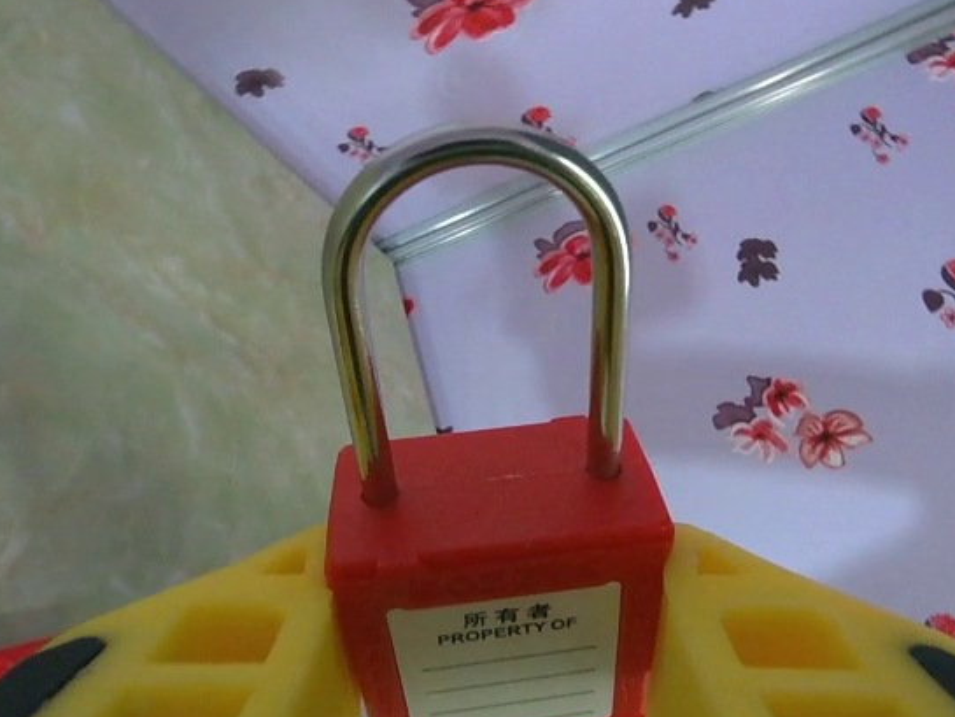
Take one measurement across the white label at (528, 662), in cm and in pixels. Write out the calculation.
Real span ≈ 2.6 cm
Edge pixels: (402, 679), (616, 651)
Span in the image = √((616 − 402)² + (679 − 651)²) = 216 px
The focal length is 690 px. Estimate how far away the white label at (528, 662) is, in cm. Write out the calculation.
Depth = focal length × real span ÷ span in the image = 690 × 2.6 ÷ 216 = 8.3 cm
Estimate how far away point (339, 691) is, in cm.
7.1
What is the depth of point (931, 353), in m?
0.679
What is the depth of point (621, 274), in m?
0.074
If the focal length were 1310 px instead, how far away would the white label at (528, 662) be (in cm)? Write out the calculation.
Depth = focal length × real span ÷ span in the image = 1310 × 2.6 ÷ 216 = 15.8 cm
